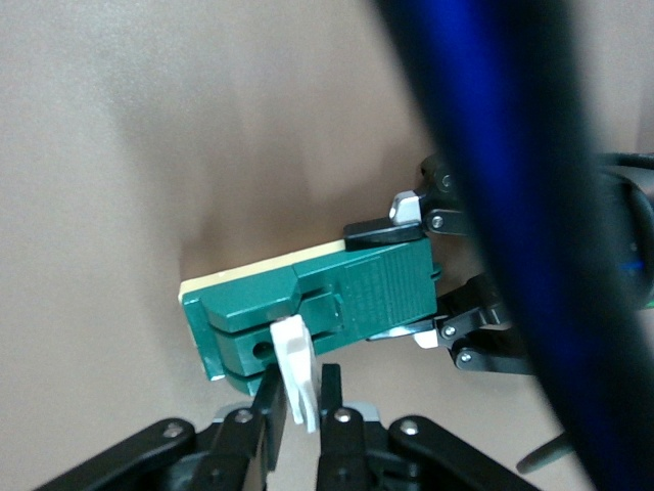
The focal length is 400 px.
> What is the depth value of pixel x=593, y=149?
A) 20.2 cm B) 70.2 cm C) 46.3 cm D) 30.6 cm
A) 20.2 cm
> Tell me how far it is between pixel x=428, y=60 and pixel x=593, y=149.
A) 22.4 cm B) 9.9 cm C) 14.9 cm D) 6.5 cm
B) 9.9 cm
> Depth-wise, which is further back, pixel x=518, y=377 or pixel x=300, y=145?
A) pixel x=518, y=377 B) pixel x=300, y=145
A) pixel x=518, y=377
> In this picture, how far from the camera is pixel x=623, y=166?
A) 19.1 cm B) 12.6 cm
A) 19.1 cm
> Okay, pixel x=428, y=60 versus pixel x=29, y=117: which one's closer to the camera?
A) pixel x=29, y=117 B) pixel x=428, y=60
A) pixel x=29, y=117
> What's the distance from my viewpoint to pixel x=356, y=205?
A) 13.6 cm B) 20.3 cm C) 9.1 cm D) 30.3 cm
B) 20.3 cm
